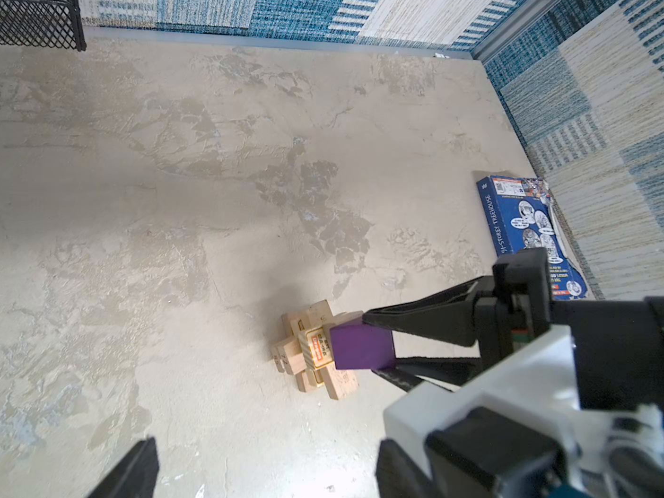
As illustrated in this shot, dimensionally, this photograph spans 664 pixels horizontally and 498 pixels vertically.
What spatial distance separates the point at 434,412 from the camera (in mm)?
120

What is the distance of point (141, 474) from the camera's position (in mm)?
73

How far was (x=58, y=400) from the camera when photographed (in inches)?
8.50

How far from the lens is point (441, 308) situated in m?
0.187

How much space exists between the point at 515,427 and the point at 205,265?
27.2 cm

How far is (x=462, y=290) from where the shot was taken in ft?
0.726

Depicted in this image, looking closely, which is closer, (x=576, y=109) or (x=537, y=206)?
(x=537, y=206)

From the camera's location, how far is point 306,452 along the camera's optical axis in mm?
317

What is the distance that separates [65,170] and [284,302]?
25.0 centimetres

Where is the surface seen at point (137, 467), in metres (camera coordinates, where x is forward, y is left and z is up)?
(0.070, 0.047, -0.050)

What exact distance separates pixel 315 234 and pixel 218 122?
0.173 metres

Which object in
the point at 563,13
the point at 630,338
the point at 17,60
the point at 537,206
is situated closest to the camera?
the point at 630,338

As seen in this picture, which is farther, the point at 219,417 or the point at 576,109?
the point at 576,109

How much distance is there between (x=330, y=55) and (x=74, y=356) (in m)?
0.505

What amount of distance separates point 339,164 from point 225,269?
0.217m

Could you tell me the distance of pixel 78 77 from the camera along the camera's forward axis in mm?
286

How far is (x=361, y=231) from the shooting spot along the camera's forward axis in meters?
0.434

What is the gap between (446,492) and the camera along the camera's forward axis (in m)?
0.107

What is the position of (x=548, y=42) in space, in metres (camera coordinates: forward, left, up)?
(0.707, -0.406, 0.373)

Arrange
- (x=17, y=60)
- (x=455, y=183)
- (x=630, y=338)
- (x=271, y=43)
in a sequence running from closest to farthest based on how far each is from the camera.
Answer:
(x=630, y=338) → (x=17, y=60) → (x=271, y=43) → (x=455, y=183)

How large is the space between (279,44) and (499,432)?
0.504m

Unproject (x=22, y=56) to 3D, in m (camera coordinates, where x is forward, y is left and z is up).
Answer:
(0.262, 0.310, 0.183)
